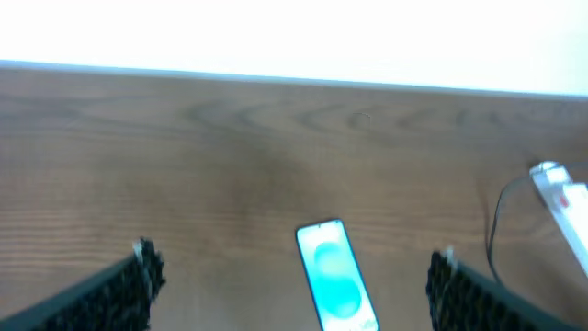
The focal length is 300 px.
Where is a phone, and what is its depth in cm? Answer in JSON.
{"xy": [345, 313], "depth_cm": 38.5}
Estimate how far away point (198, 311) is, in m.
0.37
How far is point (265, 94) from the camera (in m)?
0.56
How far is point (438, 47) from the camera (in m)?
0.56
